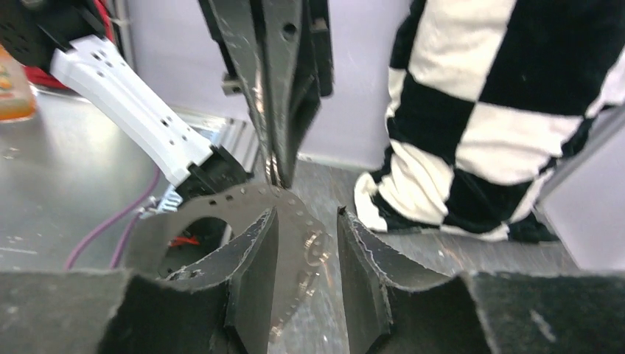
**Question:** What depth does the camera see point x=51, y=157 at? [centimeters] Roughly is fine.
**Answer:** ~54 centimeters

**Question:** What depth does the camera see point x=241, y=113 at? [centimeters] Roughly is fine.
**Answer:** ~74 centimeters

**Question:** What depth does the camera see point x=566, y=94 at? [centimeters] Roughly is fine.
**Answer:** ~42 centimeters

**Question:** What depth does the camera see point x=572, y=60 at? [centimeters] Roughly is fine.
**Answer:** ~39 centimeters

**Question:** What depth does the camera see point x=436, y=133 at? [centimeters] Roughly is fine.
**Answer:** ~53 centimeters

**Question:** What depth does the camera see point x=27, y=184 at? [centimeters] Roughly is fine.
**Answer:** ~50 centimeters

